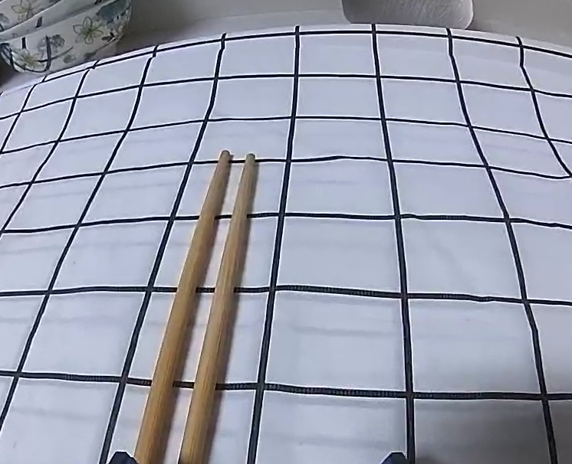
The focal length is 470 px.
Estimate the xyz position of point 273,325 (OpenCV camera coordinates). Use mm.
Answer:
(-4, 32, 156)

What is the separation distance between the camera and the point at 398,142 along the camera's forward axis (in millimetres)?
228

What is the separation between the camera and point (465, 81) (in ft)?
0.853

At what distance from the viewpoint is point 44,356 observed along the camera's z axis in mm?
155

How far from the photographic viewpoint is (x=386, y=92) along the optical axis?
259mm

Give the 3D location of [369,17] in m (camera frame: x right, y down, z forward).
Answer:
(0.058, -0.153, 0.303)

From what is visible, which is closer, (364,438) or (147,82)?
(364,438)

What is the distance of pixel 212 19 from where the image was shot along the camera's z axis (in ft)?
1.299

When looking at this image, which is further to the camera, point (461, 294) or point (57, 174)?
point (57, 174)

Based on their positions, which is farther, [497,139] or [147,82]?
[147,82]

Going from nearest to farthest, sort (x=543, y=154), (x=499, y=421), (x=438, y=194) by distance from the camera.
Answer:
(x=499, y=421) < (x=438, y=194) < (x=543, y=154)

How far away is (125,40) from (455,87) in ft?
0.920

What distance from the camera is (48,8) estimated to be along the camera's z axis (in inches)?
10.91

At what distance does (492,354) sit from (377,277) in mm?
50

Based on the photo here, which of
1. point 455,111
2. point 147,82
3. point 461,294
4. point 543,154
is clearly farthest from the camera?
point 147,82

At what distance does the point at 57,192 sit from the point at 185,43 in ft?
0.449

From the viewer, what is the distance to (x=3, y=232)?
21.0cm

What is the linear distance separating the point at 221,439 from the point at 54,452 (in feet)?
0.189

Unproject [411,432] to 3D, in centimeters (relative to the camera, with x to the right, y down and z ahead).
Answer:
(3.8, 5.8, 12.7)

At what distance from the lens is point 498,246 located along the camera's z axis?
176 millimetres

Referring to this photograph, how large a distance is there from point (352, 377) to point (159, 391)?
6.1 cm

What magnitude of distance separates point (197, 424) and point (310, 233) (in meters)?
0.087

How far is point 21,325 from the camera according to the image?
0.548 ft
